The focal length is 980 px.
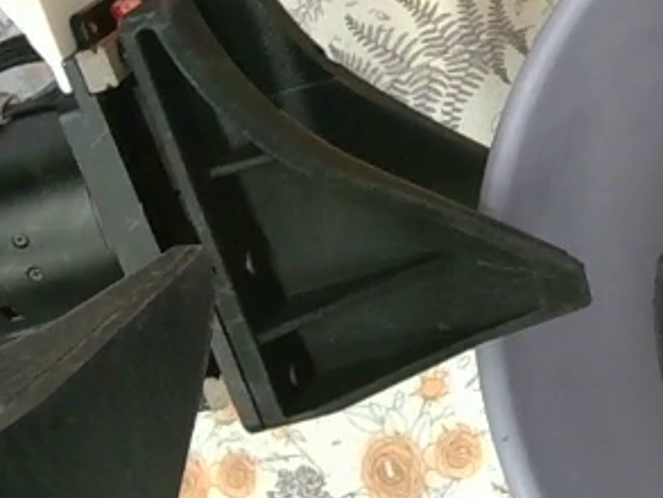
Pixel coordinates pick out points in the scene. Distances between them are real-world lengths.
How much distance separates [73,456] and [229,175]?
0.124m

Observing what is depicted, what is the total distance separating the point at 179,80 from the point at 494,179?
0.280ft

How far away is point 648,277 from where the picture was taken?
304mm

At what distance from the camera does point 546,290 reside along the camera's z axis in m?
0.232

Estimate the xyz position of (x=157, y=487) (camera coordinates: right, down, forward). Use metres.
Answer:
(-0.021, 0.029, 0.127)

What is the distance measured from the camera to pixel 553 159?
0.261 metres

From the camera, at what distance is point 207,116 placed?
0.214 metres

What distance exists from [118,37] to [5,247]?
0.195 ft

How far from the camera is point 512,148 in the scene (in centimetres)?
24.8

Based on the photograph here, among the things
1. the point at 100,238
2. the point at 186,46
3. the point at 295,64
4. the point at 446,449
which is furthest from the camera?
the point at 446,449

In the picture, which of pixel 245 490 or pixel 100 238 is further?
pixel 245 490

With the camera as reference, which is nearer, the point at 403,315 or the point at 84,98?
the point at 84,98

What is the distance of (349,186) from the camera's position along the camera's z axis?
218mm

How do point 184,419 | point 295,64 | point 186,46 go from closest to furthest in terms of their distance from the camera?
point 184,419 → point 186,46 → point 295,64

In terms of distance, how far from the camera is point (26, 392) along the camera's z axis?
3.68 inches

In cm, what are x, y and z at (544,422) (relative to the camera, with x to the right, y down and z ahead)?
(5.4, 4.4, 24.9)

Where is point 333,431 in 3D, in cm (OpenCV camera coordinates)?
(0.3, 10.3, 57.9)

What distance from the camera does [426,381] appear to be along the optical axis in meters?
0.550

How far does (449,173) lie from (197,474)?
402 millimetres

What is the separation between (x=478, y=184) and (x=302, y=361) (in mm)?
77

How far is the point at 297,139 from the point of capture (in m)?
0.216

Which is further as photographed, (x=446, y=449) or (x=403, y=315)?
(x=446, y=449)

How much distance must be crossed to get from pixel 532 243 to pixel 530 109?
3.9cm
